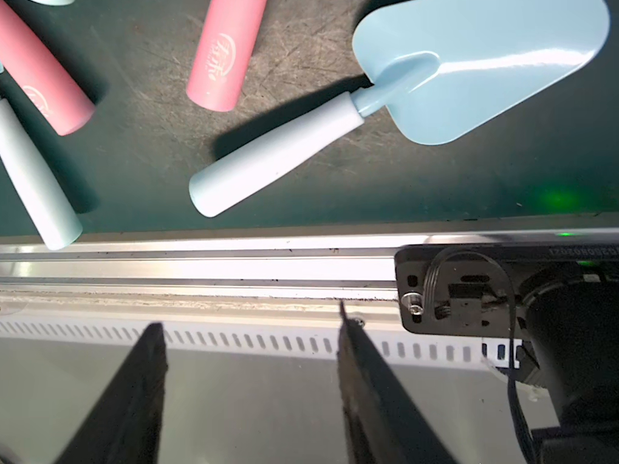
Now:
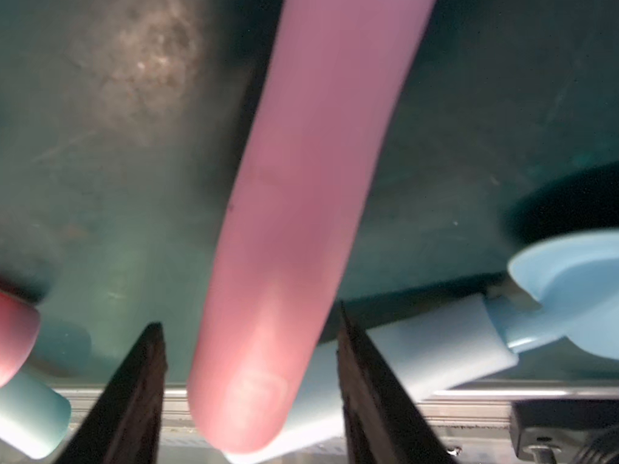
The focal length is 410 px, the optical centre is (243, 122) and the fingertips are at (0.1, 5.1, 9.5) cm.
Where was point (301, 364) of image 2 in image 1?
[244, 56]
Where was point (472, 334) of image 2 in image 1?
[339, 106]
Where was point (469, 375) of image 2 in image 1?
[336, 131]
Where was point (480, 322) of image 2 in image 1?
[344, 97]
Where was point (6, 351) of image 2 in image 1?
[76, 109]
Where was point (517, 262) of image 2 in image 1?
[355, 36]
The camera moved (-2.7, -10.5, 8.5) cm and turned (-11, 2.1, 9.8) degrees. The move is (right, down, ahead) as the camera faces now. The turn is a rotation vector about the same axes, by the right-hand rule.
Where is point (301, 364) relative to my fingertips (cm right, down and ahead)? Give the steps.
Match in image 1: (244, 56)
Lens distortion: small
Corrected for the turn = (244, 56) rotated by (11, -2.1, -9.8) degrees = (210, -26)
Shift in y = -26 - 364 = -390 px
Pixels from centre = -26 - 122 = -148 px
Depth = (focal length * move down - pixels from centre * move ahead) / shift = (410 * (-10.5) - (-148) * 8.5) / (-390) = (-4305 - (-1258)) / (-390) = -3047 / (-390) = 7.8 cm
Right of the camera ~ 1.1 cm
Down from the camera ~ 4.3 cm
From the fingertips = (right, down, depth) - fingertips = (1.1, 4.3, 7.8) - (0.1, 5.1, 9.5) = (1.0, -0.8, -1.7) cm
Between the fingers? maybe
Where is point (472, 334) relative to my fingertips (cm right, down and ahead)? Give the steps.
Match in image 1: (339, 106)
Lens distortion: small
Corrected for the turn = (339, 106) rotated by (11, -2.1, -9.8) degrees = (315, 11)
Shift in y = 11 - 334 = -323 px
Pixels from centre = 11 - 122 = -111 px
Depth = (focal length * move down - pixels from centre * move ahead) / shift = (410 * (-10.5) - (-111) * 8.5) / (-323) = (-4305 - (-943.5)) / (-323) = -3361.5 / (-323) = 10.4 cm
Right of the camera ~ 5.8 cm
Down from the camera ~ 5.1 cm
From the fingertips = (right, down, depth) - fingertips = (5.8, 5.1, 10.4) - (0.1, 5.1, 9.5) = (5.7, 0.0, 0.9) cm
Between the fingers? no
